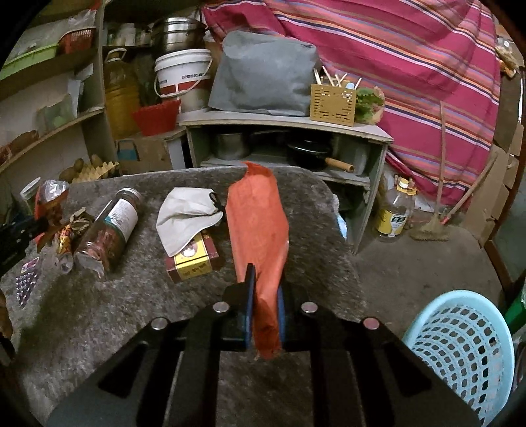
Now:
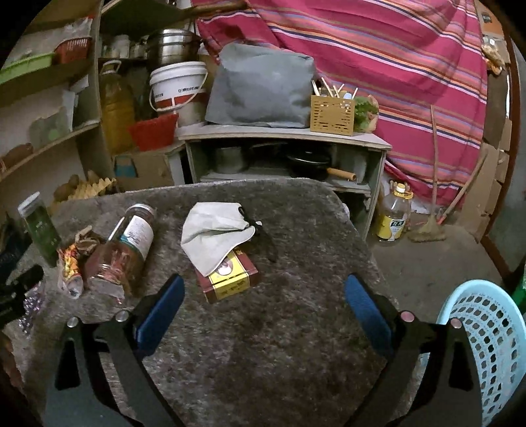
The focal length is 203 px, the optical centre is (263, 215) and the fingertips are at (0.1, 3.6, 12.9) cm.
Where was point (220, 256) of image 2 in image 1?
[187, 238]
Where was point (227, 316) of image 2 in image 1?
[186, 296]
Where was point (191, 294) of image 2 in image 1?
[160, 272]
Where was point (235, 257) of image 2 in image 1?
[201, 241]
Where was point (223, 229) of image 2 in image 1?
[193, 213]
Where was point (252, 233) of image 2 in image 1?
[219, 218]
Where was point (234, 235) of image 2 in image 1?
[202, 219]
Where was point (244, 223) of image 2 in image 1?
[213, 209]
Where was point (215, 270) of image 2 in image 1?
[180, 252]
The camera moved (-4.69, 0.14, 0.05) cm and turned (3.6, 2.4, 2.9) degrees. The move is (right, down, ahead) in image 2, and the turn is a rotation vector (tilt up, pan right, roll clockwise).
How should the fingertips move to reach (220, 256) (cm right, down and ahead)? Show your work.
Match in image 1: (187, 238)
Lens distortion: too large to triangulate
Depth ≈ 20.6 cm
Right of the camera ≈ -4.5 cm
Down from the camera ≈ 4.3 cm
Offset = (right, down, depth) − fingertips = (-4.5, 4.3, 20.6) − (0.1, 3.6, 12.9) = (-4.6, 0.7, 7.7) cm
Would closing now pinch that exact spot? no
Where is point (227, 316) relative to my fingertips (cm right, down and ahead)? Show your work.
Match in image 1: (186, 296)
Lens distortion: too large to triangulate
Depth ≈ 17.5 cm
Right of the camera ≈ -3.5 cm
Down from the camera ≈ 9.7 cm
Offset = (right, down, depth) − fingertips = (-3.5, 9.7, 17.5) − (0.1, 3.6, 12.9) = (-3.6, 6.1, 4.6) cm
Would closing now pinch that exact spot? no
